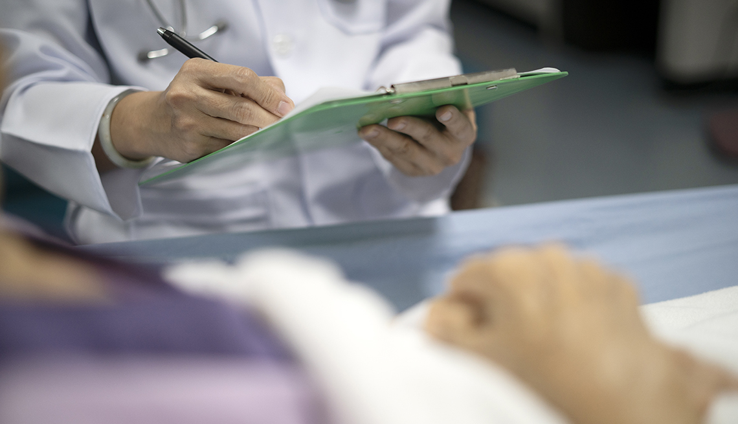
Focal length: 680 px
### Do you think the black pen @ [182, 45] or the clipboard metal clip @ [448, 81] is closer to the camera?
clipboard metal clip

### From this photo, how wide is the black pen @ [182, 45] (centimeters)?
1.0

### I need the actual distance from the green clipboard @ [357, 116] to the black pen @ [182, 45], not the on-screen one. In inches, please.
6.1

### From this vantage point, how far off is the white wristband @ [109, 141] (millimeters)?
551

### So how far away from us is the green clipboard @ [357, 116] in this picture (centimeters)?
48.0

